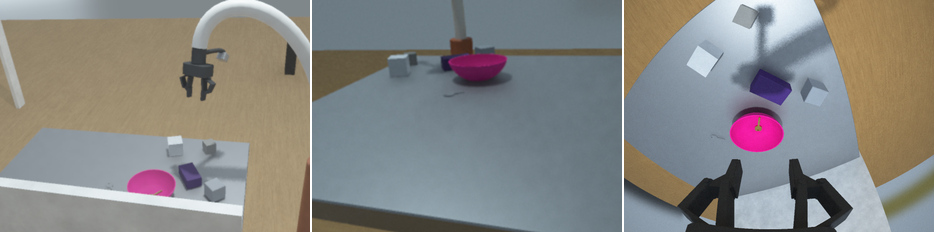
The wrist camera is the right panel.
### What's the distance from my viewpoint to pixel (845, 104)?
17.3 inches

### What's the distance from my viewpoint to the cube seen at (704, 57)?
10.5 inches

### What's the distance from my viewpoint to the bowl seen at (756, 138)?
18.9 inches

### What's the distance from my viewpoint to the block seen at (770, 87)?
13.5 inches

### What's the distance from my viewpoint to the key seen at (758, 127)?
17.9 inches

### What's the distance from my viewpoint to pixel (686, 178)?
25.9 inches

